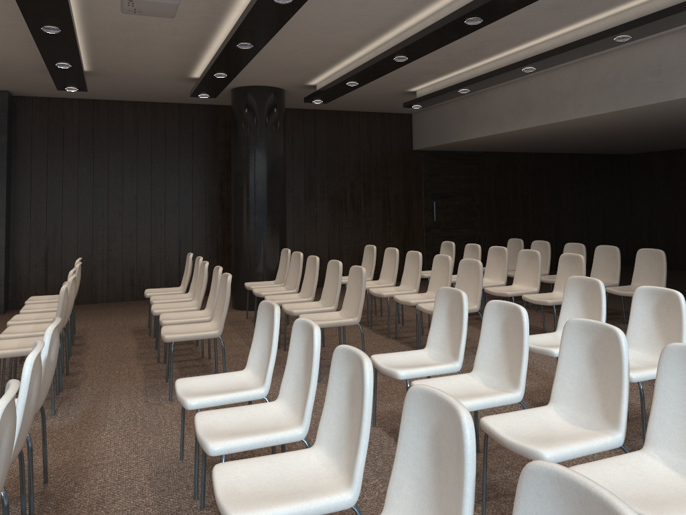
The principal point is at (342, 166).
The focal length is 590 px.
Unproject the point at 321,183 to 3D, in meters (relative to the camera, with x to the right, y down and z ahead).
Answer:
(-0.38, 0.30, 10.45)

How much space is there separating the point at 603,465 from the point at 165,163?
27.3 feet

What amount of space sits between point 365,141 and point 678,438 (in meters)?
8.74

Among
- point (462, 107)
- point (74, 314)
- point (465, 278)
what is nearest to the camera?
point (465, 278)

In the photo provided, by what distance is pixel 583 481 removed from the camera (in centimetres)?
117

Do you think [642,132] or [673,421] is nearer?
[673,421]

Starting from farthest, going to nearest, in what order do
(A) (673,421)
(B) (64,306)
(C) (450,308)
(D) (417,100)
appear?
1. (D) (417,100)
2. (B) (64,306)
3. (C) (450,308)
4. (A) (673,421)

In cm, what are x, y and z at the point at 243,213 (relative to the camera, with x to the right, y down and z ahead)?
(-140, 66, 825)

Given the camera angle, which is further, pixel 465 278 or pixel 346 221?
pixel 346 221

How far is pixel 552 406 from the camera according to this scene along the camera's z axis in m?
2.80

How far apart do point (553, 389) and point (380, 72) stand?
4.34m

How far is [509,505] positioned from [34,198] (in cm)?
813

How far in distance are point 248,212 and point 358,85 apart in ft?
7.97

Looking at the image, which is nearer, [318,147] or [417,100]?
[417,100]

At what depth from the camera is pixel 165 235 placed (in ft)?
31.0

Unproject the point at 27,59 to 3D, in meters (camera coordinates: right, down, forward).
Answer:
(-3.58, -1.22, 6.66)

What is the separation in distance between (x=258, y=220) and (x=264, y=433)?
18.9 feet

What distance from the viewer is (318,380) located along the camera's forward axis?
483 cm

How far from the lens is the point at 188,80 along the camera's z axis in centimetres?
794

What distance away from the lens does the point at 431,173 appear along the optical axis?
1130 centimetres

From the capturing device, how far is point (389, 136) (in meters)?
11.0

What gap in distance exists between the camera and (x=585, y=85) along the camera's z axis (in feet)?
23.3

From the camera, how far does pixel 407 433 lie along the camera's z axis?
184cm
